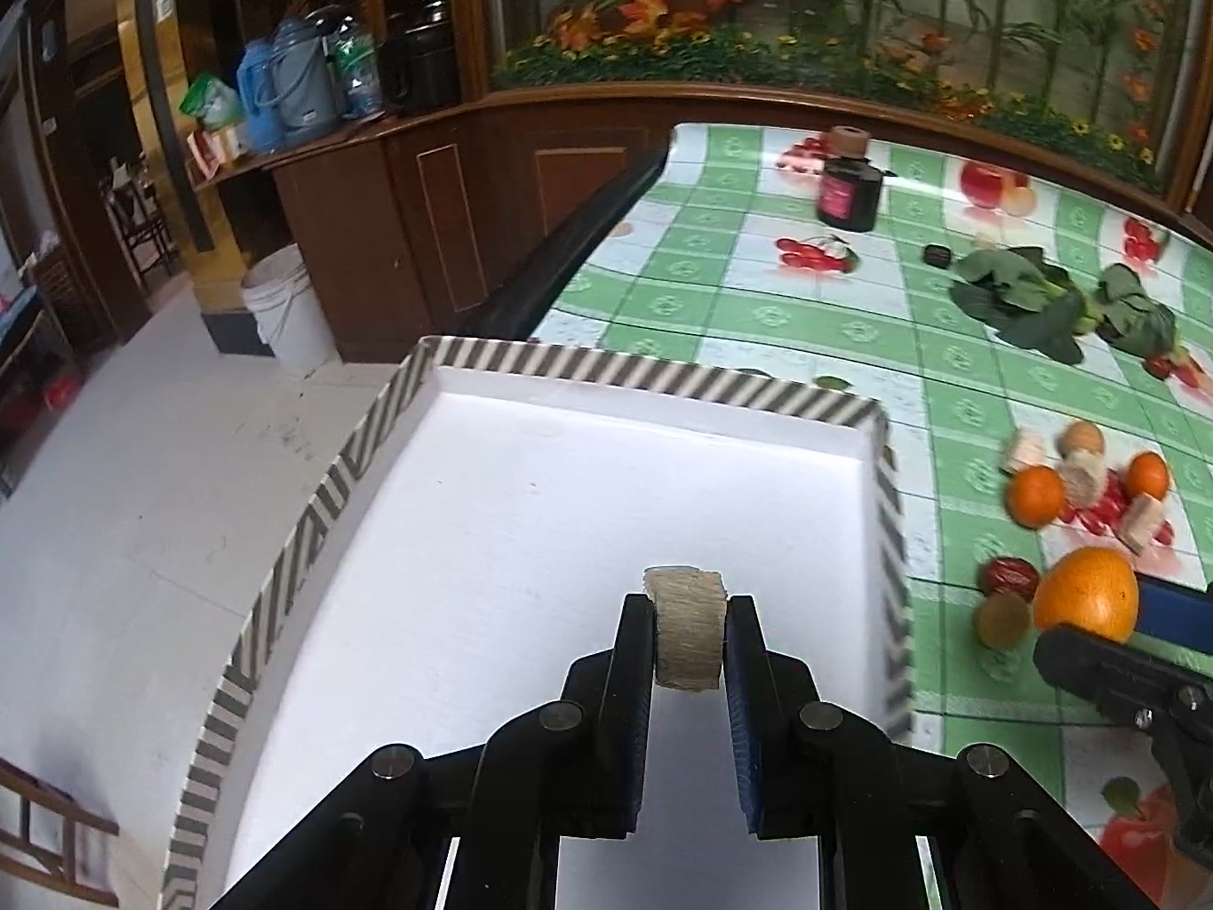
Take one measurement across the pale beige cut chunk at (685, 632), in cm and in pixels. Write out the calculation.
True size ~ 3.0 cm
Endpoints: (685, 566), (685, 690)
Size in pixels = 690 - 566 = 124 px
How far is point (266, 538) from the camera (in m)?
1.08
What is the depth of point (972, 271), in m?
0.38
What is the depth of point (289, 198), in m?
1.03
